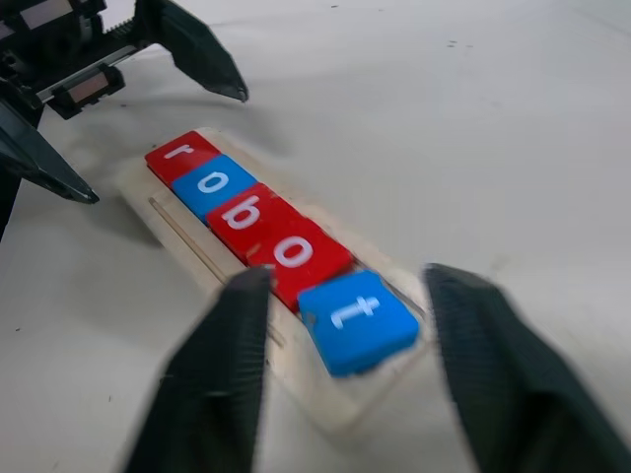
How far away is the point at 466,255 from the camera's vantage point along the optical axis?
0.149 m

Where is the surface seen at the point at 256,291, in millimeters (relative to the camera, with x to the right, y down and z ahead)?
(-12, 12, 88)

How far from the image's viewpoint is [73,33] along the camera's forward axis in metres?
0.173

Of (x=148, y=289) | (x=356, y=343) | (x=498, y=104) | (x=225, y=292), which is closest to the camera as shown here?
(x=225, y=292)

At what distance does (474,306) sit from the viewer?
0.077 metres

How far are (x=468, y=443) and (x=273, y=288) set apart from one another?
0.269 feet

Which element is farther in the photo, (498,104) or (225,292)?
(498,104)

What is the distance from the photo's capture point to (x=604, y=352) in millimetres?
120

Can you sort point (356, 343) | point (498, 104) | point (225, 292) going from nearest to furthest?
point (225, 292) → point (356, 343) → point (498, 104)

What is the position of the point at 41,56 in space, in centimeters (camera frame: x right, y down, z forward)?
(-11.9, -8.0, 17.0)

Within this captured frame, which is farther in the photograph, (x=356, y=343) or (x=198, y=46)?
(x=198, y=46)

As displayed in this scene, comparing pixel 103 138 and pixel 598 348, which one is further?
pixel 103 138

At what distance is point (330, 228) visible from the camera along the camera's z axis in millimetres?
164

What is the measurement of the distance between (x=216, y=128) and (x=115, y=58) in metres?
0.061

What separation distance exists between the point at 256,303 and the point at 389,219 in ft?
0.314

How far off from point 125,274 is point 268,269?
91 mm

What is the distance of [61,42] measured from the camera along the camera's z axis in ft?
0.564

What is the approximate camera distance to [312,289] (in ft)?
0.442

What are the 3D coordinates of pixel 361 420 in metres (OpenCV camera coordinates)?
(0.015, 0.053, 0.113)

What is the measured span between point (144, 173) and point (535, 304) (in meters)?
0.186

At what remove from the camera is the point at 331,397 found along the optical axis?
0.117m

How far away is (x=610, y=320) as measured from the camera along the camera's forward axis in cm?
12.6

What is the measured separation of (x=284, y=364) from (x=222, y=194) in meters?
0.084
